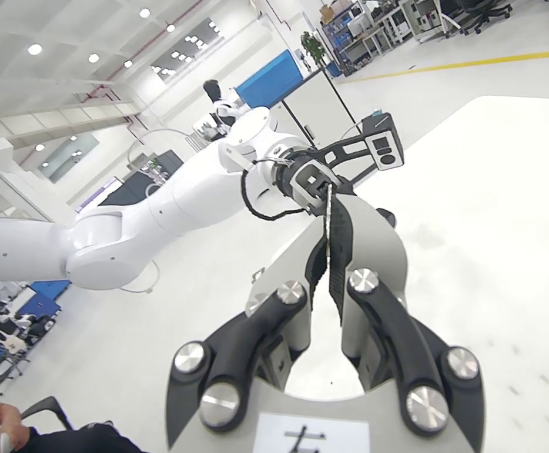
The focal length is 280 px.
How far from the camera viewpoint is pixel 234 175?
419 mm

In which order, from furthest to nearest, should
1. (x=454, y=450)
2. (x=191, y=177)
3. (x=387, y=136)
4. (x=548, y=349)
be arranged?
(x=191, y=177) > (x=387, y=136) > (x=548, y=349) > (x=454, y=450)

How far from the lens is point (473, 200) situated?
14.04 inches

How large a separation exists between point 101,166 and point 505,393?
292.04 inches

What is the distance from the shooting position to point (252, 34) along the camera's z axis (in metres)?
6.020

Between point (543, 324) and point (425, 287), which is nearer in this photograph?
point (543, 324)

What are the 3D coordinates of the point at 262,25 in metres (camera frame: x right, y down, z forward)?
(-0.255, -4.449, 5.965)

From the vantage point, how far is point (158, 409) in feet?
6.219

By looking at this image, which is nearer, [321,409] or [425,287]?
[321,409]

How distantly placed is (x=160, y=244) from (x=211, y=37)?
7.130 m

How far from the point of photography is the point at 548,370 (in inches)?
7.24

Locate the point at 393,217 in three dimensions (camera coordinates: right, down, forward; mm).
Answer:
(202, -16, 446)

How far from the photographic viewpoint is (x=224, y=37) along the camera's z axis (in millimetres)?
6097

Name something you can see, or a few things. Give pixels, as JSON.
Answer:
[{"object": "key", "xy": [328, 225]}]

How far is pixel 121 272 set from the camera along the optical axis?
1.603 ft

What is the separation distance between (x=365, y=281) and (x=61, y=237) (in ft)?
1.738

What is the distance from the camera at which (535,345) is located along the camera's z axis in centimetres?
20.1

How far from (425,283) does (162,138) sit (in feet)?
23.323
